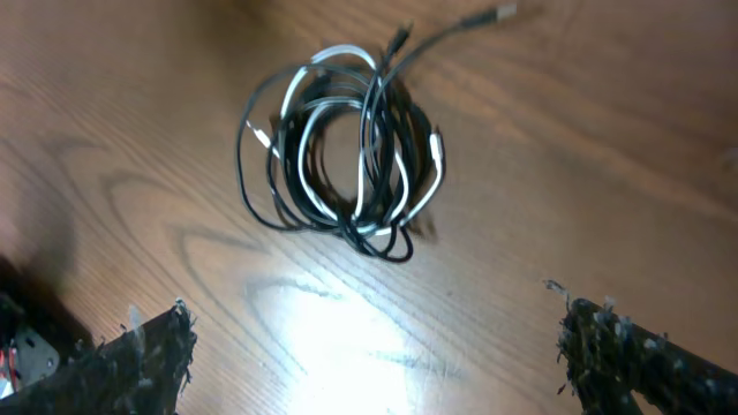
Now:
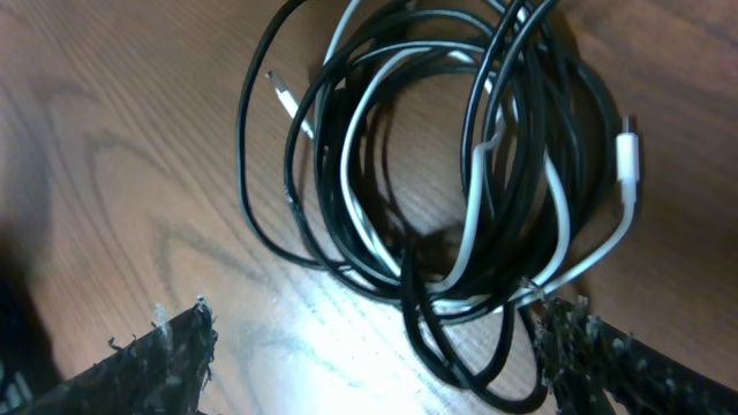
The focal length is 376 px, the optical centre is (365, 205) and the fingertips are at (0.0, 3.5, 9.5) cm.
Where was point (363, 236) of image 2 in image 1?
[316, 205]
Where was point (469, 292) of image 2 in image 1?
[370, 218]
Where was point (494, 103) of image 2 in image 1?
[372, 126]
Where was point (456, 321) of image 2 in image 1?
[366, 234]
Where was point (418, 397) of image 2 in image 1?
[358, 290]
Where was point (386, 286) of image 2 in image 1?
[331, 227]
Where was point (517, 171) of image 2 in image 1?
[382, 160]
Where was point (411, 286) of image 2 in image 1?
[341, 219]
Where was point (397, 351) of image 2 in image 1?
[344, 268]
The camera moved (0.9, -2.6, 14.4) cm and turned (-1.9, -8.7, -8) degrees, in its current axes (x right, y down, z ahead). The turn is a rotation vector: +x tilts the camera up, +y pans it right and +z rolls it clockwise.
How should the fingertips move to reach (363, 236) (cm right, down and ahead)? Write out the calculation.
In image 1: (316, 205)
Lens distortion: small
Without the rotation = (316, 205) rotated by (1.9, 8.7, 8) degrees = (375, 190)
Shift in y = 190 - 236 = -46 px
Pixels from centre = 190 - 205 = -15 px
Depth = (focal length · move down - pixels from centre · move ahead) / shift = (376 · (-2.6) - (-15) · 14.4) / (-46) = (-977.6 - (-216)) / (-46) = -761.6 / (-46) = 16.6 cm
Right of the camera = (x - centre x) · depth / focal length = (363 - 365) · 16.6 / 376 = -0.1 cm
Down from the camera = (y - centre y) · depth / focal length = (236 - 205) · 16.6 / 376 = 1.4 cm
From the fingertips = (right, down, depth) - fingertips = (-0.1, 1.4, 16.6) - (0.0, 3.5, 9.5) = (-0.1, -2.1, 7.1) cm
Between the fingers? no
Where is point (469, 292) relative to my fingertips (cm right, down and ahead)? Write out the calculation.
In image 1: (370, 218)
Lens distortion: small
Without the rotation = (370, 218) rotated by (1.9, 8.7, 8) degrees = (426, 210)
Shift in y = 210 - 292 = -82 px
Pixels from centre = 210 - 205 = 5 px
Depth = (focal length · move down - pixels from centre · move ahead) / shift = (376 · (-2.6) - 5 · 14.4) / (-82) = (-977.6 - 72) / (-82) = -1049.6 / (-82) = 12.8 cm
Right of the camera = (x - centre x) · depth / focal length = (469 - 365) · 12.8 / 376 = 3.5 cm
Down from the camera = (y - centre y) · depth / focal length = (292 - 205) · 12.8 / 376 = 3.0 cm
From the fingertips = (right, down, depth) - fingertips = (3.5, 3.0, 12.8) - (0.0, 3.5, 9.5) = (3.5, -0.5, 3.3) cm
Between the fingers? no
